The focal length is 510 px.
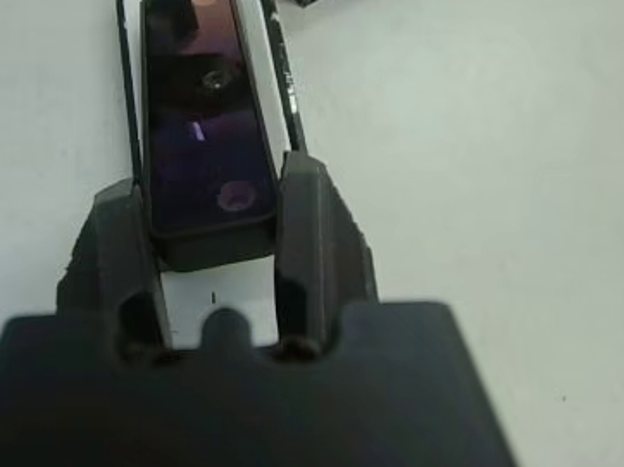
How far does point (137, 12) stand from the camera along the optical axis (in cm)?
14.2

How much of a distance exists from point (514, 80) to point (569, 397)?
9.5 cm

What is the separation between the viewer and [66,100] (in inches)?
6.32

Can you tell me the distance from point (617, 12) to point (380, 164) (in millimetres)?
97

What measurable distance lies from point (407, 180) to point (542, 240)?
41mm

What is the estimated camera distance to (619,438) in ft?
0.477

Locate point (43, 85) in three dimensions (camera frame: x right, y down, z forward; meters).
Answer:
(-0.091, -0.051, 0.162)

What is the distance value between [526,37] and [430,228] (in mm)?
75

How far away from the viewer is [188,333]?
0.477 feet

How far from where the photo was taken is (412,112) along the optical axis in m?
0.167

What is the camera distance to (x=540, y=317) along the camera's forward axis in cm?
15.2

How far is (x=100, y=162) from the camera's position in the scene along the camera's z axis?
156 millimetres

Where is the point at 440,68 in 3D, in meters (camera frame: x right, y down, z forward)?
(0.042, -0.054, 0.171)

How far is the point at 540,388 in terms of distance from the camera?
0.483 ft

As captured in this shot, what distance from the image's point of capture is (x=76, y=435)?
0.158ft

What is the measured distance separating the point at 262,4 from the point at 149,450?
135mm

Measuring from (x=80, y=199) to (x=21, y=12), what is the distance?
0.079m

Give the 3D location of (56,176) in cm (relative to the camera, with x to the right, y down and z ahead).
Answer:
(-8.2, -1.8, 15.4)
